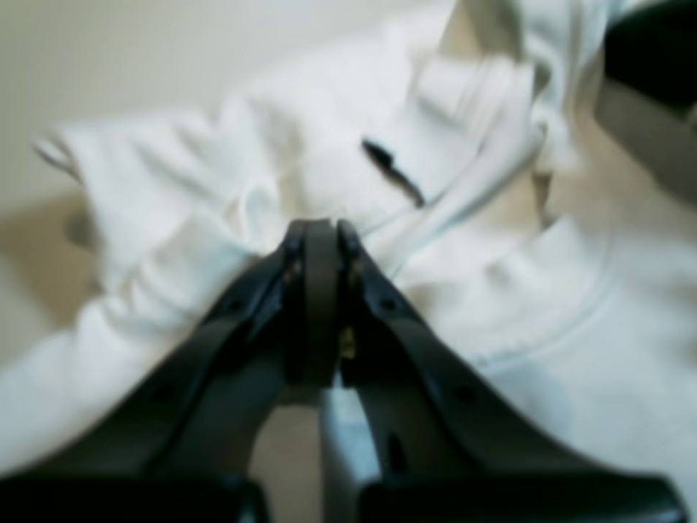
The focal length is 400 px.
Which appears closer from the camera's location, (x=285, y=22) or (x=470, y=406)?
(x=470, y=406)

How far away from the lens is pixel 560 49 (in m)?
0.157

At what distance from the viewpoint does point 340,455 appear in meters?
0.115

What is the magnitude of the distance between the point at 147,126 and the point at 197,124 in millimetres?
14

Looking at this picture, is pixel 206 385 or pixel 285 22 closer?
pixel 206 385

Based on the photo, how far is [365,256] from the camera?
4.07 inches

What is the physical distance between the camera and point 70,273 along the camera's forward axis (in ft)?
0.398

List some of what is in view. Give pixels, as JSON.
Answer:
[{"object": "T-shirt", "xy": [311, 146]}, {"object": "small dark label", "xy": [394, 173]}]

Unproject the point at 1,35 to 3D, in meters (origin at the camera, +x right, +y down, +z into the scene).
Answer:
(-0.142, -0.092, 0.149)

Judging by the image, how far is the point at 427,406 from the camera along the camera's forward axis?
63 millimetres

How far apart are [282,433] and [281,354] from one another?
3.2 centimetres

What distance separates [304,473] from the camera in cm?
11.3

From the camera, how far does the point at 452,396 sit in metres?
0.062

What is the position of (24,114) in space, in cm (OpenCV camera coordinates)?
(-12.2, -5.5, 13.8)

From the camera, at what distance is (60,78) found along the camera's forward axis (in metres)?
0.146

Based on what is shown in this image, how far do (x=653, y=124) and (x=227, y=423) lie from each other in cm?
18.5

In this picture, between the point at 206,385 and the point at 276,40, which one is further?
the point at 276,40
